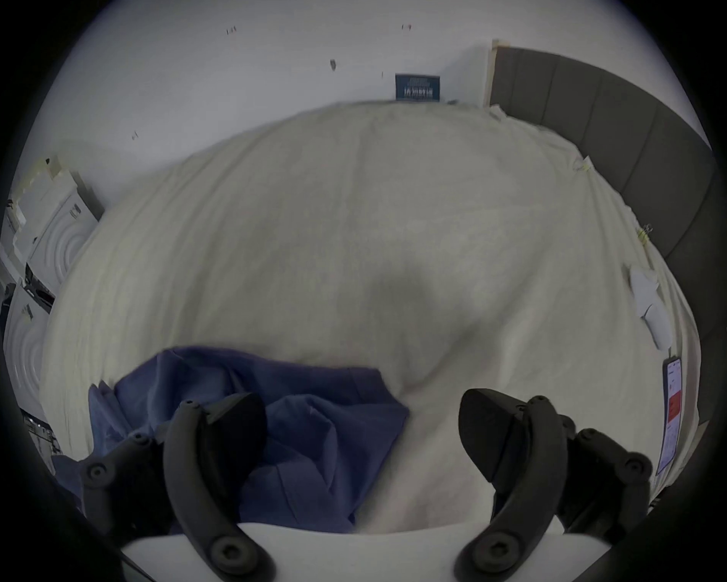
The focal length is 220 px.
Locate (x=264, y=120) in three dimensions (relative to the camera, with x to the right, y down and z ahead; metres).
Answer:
(-0.389, -0.668, 0.623)

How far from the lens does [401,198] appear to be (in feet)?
0.684

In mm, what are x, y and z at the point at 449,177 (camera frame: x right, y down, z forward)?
(104, -137, 225)

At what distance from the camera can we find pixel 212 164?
378mm

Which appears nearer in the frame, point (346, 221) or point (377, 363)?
point (377, 363)

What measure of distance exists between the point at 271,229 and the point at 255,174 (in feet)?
0.541

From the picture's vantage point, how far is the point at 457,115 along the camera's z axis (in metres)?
0.403

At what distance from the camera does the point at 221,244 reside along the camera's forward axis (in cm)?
20.5

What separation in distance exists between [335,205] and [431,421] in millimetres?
208

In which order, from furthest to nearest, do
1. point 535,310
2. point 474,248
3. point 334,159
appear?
point 334,159 → point 474,248 → point 535,310

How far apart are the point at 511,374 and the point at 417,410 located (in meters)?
0.067

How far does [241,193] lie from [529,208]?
1.216ft

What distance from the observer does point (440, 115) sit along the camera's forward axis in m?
0.396

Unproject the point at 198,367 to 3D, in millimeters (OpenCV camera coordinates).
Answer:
(-97, 45, 99)

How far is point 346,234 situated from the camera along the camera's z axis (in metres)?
0.189

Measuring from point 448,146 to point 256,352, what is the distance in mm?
367

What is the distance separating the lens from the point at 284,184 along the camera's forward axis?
25.1 cm

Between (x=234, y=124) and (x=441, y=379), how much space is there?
1.041m

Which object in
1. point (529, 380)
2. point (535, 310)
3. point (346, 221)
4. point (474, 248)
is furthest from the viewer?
point (346, 221)

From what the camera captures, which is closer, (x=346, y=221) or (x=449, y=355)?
(x=449, y=355)

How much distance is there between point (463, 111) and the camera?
430 mm

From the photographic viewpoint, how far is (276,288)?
0.167 metres

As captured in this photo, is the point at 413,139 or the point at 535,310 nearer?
the point at 535,310
